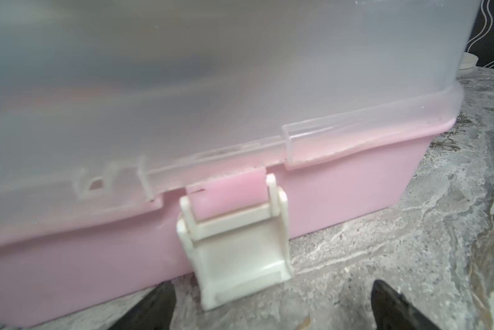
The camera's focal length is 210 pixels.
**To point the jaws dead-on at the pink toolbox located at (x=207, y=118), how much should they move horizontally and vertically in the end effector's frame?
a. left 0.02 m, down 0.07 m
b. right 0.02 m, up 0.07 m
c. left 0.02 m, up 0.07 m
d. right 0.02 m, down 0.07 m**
c.

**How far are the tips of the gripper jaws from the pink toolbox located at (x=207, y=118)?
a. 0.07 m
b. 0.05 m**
a.

